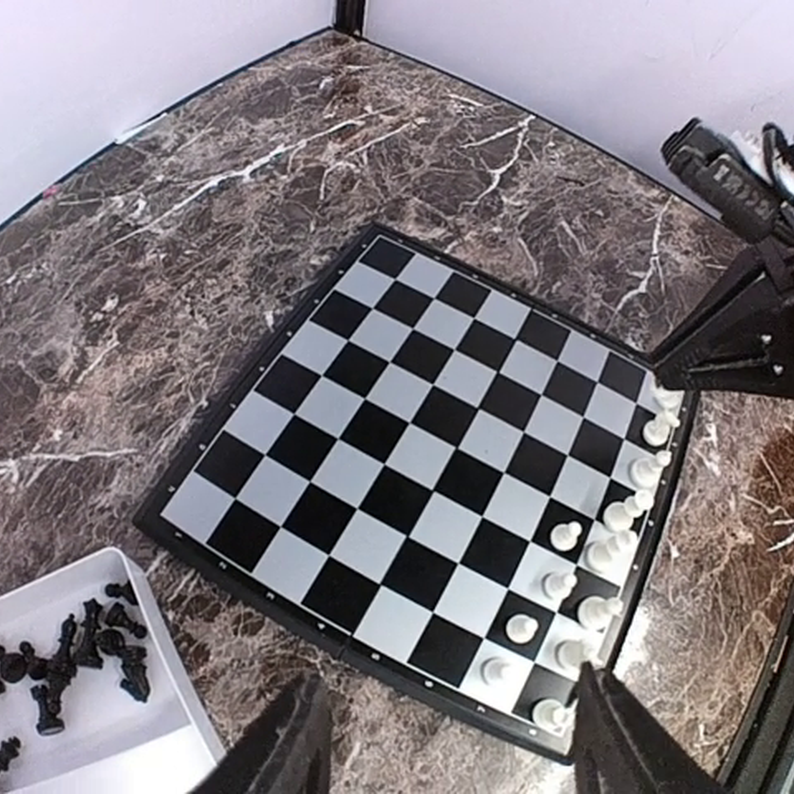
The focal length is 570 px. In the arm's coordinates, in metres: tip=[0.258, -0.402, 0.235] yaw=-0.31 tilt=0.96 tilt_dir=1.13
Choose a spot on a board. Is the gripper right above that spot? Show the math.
Board: pixel (377, 483)
Going straight down, the gripper lands at: (379, 700)
Gap right in the picture ≈ -0.005 m
Gap up in the picture ≈ 0.122 m
Picture right, in the arm's axes = (cos(yaw), sin(yaw)) = (cos(-0.31), sin(-0.31)) = (0.952, -0.305)
Picture up, in the arm's axes = (-sin(yaw), cos(yaw)) = (0.305, 0.952)
Move = gap right · picture right + gap up · picture up = -0.005 · (0.952, -0.305) + 0.122 · (0.305, 0.952) = (0.032, 0.118) m
Goal = tip + move = (0.258, -0.402) + (0.032, 0.118) = (0.290, -0.284) m
Length of the move = √(0.032² + 0.118²) = 0.122 m
Lined up (within 0.02 m)? 0.122 ≥ 0.02, so no
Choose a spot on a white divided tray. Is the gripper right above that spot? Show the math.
White divided tray: pixel (124, 745)
Going straight down, the gripper lands at: (379, 700)
Gap right in the picture ≈ -0.142 m
Gap up in the picture ≈ -0.040 m
Picture right, in the arm's axes = (cos(yaw), sin(yaw)) = (cos(-0.31), sin(-0.31)) = (0.952, -0.305)
Picture up, in the arm's axes = (-sin(yaw), cos(yaw)) = (0.305, 0.952)
Move = gap right · picture right + gap up · picture up = -0.142 · (0.952, -0.305) + (-0.040) · (0.305, 0.952) = (-0.147, 0.005) m
Goal = tip + move = (0.258, -0.402) + (-0.147, 0.005) = (0.111, -0.397) m
Length of the move = √((-0.147)² + 0.005²) = 0.147 m
Lined up (within 0.02 m)? 0.147 ≥ 0.02, so no
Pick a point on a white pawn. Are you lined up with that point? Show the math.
White pawn: pixel (645, 470)
Going straight down, the gripper lands at: (379, 700)
Gap right in the picture ≈ 0.162 m
Gap up in the picture ≈ 0.133 m
Picture right, in the arm's axes = (cos(yaw), sin(yaw)) = (cos(-0.31), sin(-0.31)) = (0.952, -0.305)
Picture up, in the arm's axes = (-sin(yaw), cos(yaw)) = (0.305, 0.952)
Move = gap right · picture right + gap up · picture up = 0.162 · (0.952, -0.305) + 0.133 · (0.305, 0.952) = (0.195, 0.077) m
Goal = tip + move = (0.258, -0.402) + (0.195, 0.077) = (0.453, -0.325) m
Length of the move = √(0.195² + 0.077²) = 0.210 m
Lined up (within 0.02 m)? 0.210 ≥ 0.02, so no
